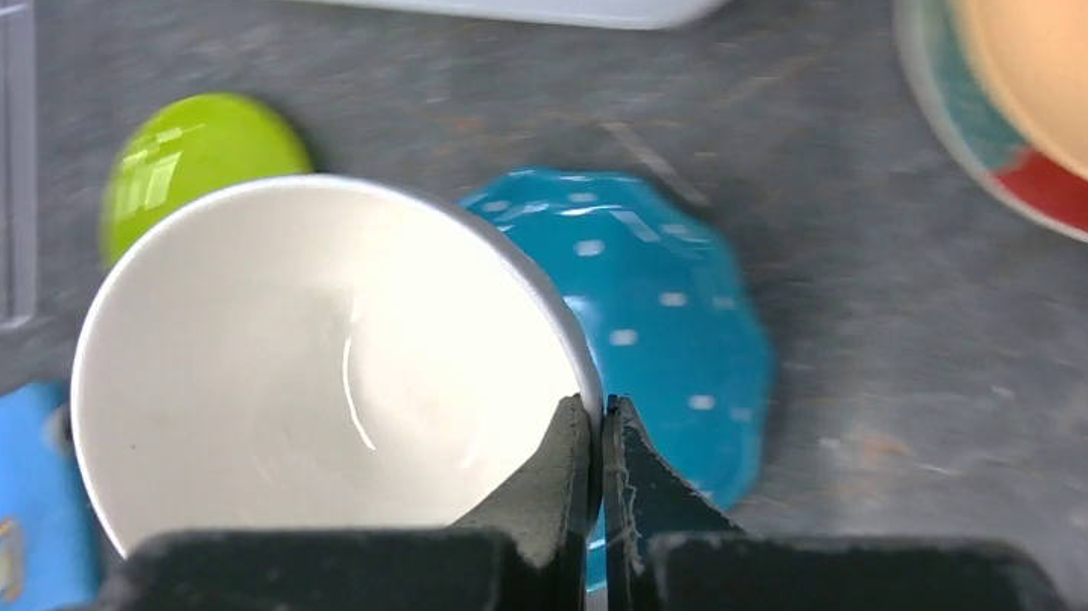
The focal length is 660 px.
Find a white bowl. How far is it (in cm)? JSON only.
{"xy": [333, 356], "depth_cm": 18.2}
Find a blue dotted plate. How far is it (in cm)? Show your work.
Location: (638, 265)
Endpoints: (552, 170), (760, 441)
Apparent size = sqrt((760 - 552)^2 + (441 - 170)^2) = 342 px
Actual size ≈ 15.2 cm
Depth = focal length * actual size / apparent size = 660 * 15.2 / 342 = 29.3 cm
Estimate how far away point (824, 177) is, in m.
0.29
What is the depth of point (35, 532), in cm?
42.0
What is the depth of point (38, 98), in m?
0.43
